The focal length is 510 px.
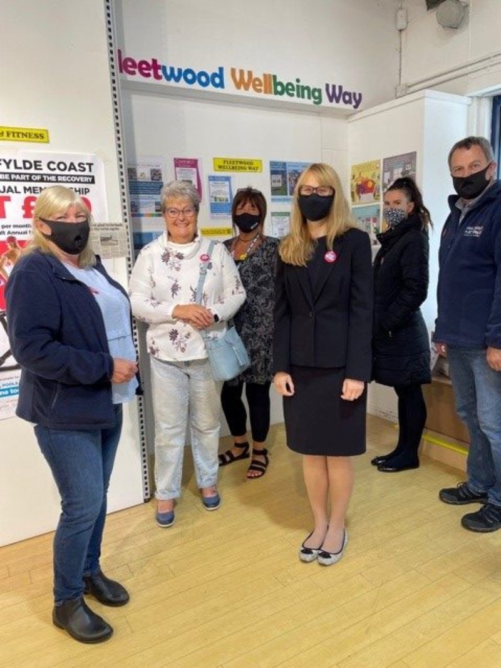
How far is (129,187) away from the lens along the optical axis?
301cm

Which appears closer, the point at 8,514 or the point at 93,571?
the point at 93,571

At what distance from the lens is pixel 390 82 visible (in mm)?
3779

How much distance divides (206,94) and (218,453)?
2258 millimetres

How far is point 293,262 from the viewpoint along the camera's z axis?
78.3 inches

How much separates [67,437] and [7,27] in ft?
5.84

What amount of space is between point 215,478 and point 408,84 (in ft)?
10.2

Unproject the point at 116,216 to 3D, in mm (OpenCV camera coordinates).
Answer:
(-653, -575, 2477)

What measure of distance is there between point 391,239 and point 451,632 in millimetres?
1840

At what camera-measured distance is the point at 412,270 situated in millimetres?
2639

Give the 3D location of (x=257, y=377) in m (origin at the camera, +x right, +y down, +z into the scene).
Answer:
(0.04, 0.24, 2.84)

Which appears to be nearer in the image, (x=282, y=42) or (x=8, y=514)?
(x=8, y=514)

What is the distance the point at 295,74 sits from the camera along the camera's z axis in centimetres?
335

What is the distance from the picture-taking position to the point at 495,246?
2102 mm

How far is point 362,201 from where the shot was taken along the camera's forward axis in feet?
12.3

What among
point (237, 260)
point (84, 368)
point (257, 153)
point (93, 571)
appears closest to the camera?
point (84, 368)

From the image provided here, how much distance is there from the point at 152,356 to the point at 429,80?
2806mm

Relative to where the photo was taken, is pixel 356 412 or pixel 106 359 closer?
pixel 106 359

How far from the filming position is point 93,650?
1.74 metres

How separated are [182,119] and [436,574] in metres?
2.79

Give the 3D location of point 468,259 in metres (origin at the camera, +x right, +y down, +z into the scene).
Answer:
(0.95, -0.32, 2.20)

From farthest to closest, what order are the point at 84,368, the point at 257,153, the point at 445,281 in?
the point at 257,153 → the point at 445,281 → the point at 84,368

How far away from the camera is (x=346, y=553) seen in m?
2.20
